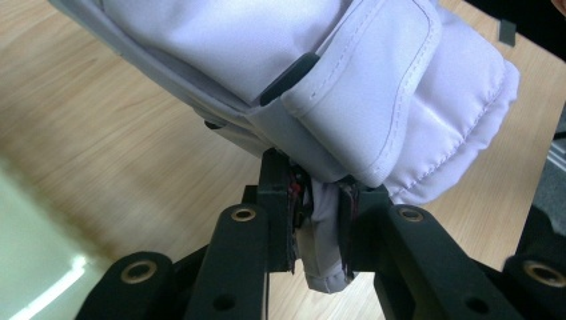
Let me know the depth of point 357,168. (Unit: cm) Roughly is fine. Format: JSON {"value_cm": 8}
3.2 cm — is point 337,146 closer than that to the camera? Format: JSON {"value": false}
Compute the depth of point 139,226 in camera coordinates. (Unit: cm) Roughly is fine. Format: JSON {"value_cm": 22}
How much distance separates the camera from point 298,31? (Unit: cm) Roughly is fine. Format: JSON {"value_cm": 7}
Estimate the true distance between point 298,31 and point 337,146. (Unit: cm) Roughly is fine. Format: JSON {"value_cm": 3}
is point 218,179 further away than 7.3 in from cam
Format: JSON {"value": true}
